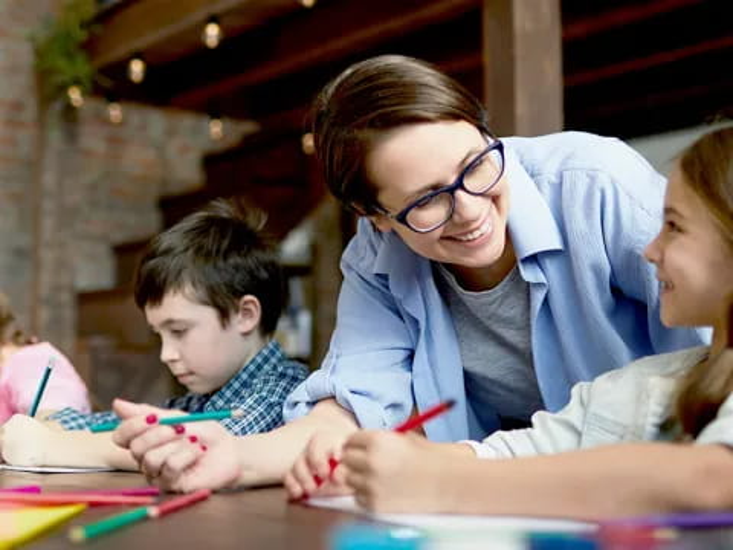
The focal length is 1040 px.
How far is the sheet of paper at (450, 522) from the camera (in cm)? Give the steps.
Opposite edges: (308, 498), (594, 529)
Actual size parallel to the image plane ≈ 21.1 cm
Apparent size = √((594 − 308)² + (529 − 498)²) = 288 px
Depth = focal length × actual size / apparent size = 1040 × 21.1 / 288 = 76.2 cm
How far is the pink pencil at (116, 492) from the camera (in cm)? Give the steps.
Opposite edges: (83, 491), (159, 491)
Actual size parallel to the image plane ≈ 7.9 cm
Apparent size = 159 − 83 = 76 px
Depth = focal length × actual size / apparent size = 1040 × 7.9 / 76 = 108.1 cm
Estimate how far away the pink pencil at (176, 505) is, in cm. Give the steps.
Opposite edges: (148, 515), (211, 490)
Actual size parallel to the image plane ≈ 6.0 cm
Apparent size = √((211 − 148)² + (515 − 490)²) = 68 px
Depth = focal length × actual size / apparent size = 1040 × 6.0 / 68 = 91.8 cm
